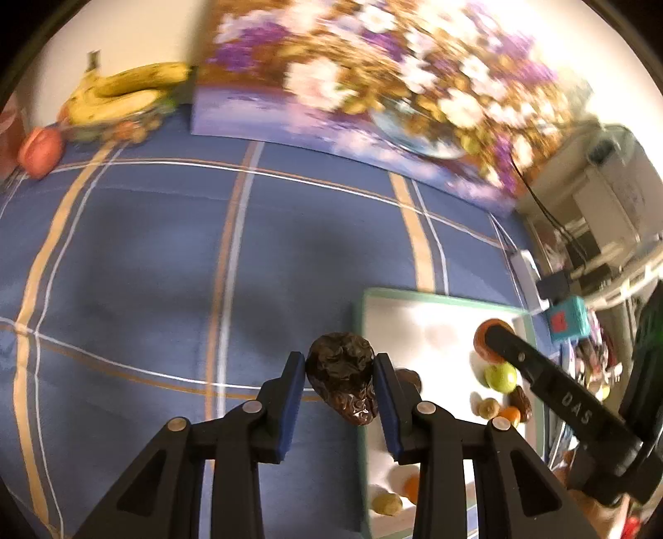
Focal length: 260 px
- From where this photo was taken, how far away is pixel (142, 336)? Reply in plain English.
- 0.158 m or so.
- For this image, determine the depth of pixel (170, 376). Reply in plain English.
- Pixel (170, 376) sits about 0.157 m away.
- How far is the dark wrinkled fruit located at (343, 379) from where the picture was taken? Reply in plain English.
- It's 0.106 m away.
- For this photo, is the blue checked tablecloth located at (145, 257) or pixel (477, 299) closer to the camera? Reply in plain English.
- The blue checked tablecloth located at (145, 257), it seems.
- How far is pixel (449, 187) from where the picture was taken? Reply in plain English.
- Somewhere near 0.373 m.
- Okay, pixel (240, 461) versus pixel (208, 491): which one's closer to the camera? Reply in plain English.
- The nearer one is pixel (240, 461).
